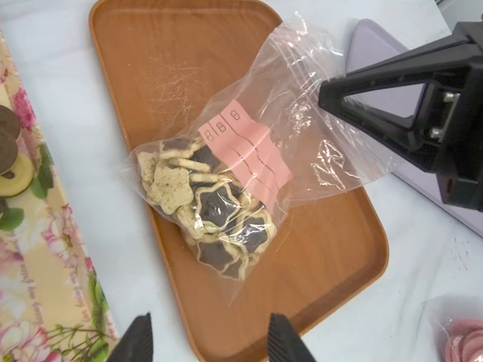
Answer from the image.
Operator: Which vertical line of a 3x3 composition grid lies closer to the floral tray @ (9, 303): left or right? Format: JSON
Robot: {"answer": "left"}
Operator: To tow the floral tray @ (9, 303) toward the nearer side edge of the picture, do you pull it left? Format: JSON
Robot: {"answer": "yes"}
